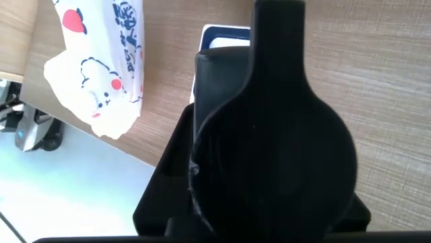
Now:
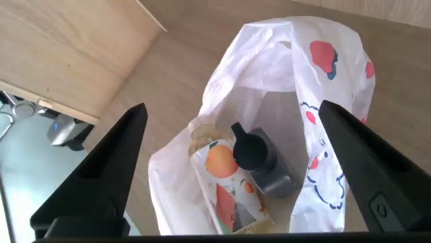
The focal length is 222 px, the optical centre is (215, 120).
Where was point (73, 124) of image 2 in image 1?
[35, 125]
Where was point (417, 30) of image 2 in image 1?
out of view
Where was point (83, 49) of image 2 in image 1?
out of view
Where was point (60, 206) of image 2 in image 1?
on the gripper
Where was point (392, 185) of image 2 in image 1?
on the gripper
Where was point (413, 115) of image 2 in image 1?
out of view
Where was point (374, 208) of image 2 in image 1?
on the gripper
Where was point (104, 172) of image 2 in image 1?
on the gripper
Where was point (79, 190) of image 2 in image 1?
on the gripper
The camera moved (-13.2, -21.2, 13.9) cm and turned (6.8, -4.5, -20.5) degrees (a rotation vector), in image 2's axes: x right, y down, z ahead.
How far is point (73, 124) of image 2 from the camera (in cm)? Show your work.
Match in image 1: (35, 125)
Lens distortion: small
With the camera's turn undone = (35, 125) rotated by (-6.8, 4.5, 20.5) degrees = (67, 93)
Shift in y = 93 - 124 = -31 px
Pixels from centre = 93 - 120 = -27 px
Depth = (focal length * move down - pixels from centre * move ahead) / shift = (222 * (-21.2) - (-27) * 13.9) / (-31) = (-4706.4 - (-375.3)) / (-31) = -4331.1 / (-31) = 139.7 cm
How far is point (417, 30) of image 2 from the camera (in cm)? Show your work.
Match in image 1: out of view, so can't triangulate
Depth ≈ 25.4 cm
